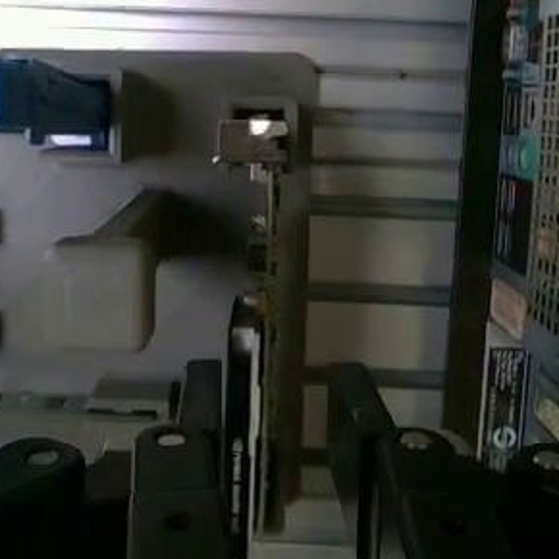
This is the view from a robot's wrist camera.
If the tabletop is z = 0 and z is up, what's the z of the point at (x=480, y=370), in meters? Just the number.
0.017

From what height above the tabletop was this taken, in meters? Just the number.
0.343

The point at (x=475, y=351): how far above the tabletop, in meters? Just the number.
0.017

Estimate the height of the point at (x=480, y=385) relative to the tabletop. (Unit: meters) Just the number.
0.017

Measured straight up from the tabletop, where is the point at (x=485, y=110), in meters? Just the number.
0.019

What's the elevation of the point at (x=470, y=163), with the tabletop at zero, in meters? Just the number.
0.018

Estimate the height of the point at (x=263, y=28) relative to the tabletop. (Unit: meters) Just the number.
0.000

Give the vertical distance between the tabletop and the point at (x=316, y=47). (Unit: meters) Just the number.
0.000

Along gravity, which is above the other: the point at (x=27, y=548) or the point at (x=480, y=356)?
point at (x=27, y=548)

